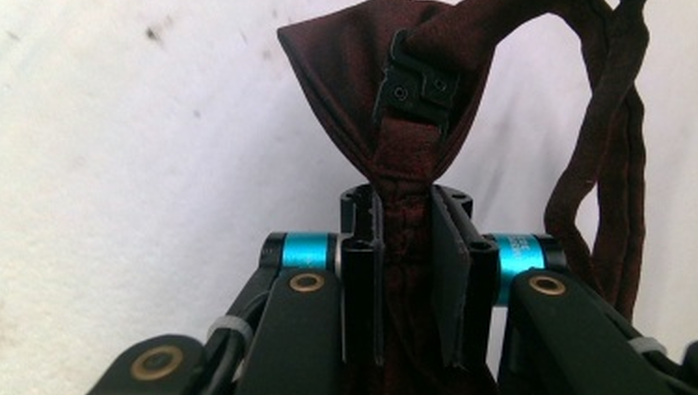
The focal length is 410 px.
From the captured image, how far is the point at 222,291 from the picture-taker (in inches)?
5.60

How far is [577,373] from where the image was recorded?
0.051 meters

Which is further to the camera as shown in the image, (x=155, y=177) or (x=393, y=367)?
(x=155, y=177)

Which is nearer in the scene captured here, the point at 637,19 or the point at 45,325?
the point at 637,19

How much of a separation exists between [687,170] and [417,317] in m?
0.133

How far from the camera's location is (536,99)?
16.0 cm

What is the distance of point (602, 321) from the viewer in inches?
2.36

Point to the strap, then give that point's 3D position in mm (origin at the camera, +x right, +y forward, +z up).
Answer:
[609, 163], at (79, 119, 10)

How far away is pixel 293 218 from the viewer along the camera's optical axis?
0.488 feet

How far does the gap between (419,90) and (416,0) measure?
2.8 cm

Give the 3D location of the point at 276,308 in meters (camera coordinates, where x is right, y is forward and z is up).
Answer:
(-0.012, 0.065, -0.018)

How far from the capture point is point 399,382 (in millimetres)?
91

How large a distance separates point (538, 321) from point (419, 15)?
82mm

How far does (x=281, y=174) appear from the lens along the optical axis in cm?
15.4

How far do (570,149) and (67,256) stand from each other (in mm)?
191

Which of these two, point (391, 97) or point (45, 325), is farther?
point (45, 325)

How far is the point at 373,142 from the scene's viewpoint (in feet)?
0.335

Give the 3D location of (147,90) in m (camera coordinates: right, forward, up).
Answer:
(-0.081, 0.165, 0.043)
